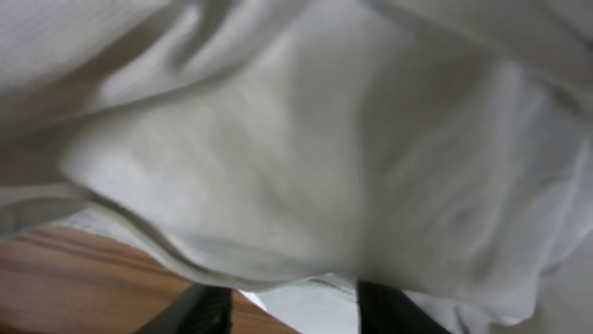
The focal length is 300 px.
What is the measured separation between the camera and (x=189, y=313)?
0.062 metres

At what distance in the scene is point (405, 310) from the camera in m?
0.063

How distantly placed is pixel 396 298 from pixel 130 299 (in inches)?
7.13

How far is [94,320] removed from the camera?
0.199 meters

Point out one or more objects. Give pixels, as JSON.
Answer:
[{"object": "T-shirt", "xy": [306, 139]}]

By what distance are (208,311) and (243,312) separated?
0.466ft

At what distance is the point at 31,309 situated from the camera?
0.620ft

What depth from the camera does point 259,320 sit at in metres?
0.206

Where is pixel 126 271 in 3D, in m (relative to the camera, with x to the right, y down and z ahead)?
(-0.097, 0.059, 0.170)

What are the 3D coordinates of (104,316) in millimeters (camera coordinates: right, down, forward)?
(-128, 99, 197)

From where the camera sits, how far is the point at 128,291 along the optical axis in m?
0.182

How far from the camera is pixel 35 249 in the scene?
157mm

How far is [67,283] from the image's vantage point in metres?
0.175

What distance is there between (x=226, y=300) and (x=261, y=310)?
12.6 centimetres

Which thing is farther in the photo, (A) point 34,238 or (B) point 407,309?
(A) point 34,238
